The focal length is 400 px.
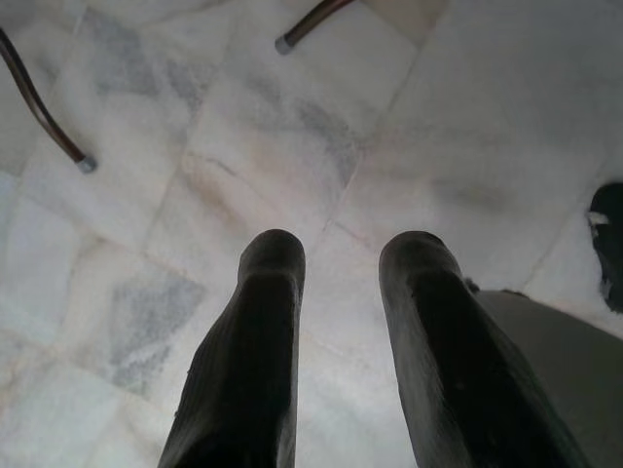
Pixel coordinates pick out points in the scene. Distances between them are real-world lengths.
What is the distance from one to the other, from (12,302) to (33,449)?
0.278 metres

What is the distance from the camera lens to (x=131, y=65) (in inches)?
25.61

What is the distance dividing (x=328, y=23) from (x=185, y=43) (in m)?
0.237

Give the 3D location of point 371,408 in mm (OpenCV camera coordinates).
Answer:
(90, 281, 637)

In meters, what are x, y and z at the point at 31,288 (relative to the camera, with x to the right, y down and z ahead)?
(-0.508, 0.098, 0.704)

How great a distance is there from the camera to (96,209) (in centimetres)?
67.3

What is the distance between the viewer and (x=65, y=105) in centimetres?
66.7

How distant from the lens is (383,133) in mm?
603

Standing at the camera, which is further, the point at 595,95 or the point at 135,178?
the point at 135,178

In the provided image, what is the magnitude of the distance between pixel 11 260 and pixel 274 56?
0.589 metres

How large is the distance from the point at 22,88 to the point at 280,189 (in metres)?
0.395

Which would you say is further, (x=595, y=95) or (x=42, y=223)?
(x=42, y=223)

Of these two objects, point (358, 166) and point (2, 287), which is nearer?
point (358, 166)

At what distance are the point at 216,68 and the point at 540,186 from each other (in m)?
0.530

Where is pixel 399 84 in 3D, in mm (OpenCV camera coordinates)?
(128, -226, 601)

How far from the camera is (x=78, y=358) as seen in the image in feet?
2.306

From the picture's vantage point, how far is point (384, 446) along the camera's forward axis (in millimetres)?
639

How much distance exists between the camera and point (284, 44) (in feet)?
2.031

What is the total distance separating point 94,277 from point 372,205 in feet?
1.610

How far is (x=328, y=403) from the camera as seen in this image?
0.646m

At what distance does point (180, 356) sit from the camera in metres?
0.675
